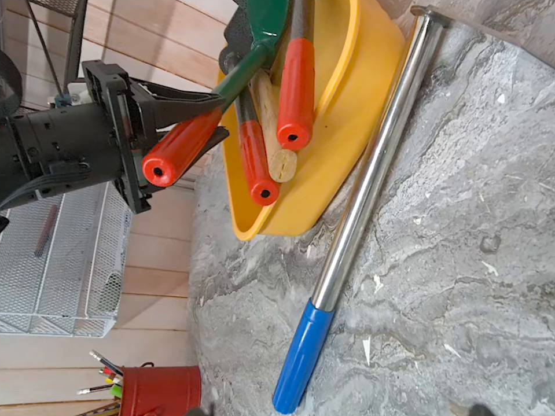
Question: Report the depth value at the blue-handled steel rod at (366, 179). (Unit: cm)
Answer: 31.6

Question: Need depth of point (205, 319) from the camera. (Unit: cm)
Answer: 73.1

Question: Based on this photo, what's the distance between the blue-handled steel rod at (366, 179) and point (498, 151)? (Unit: cm)
Answer: 11.1

Question: please estimate depth for point (287, 134)
(Unit: cm)
Answer: 27.9

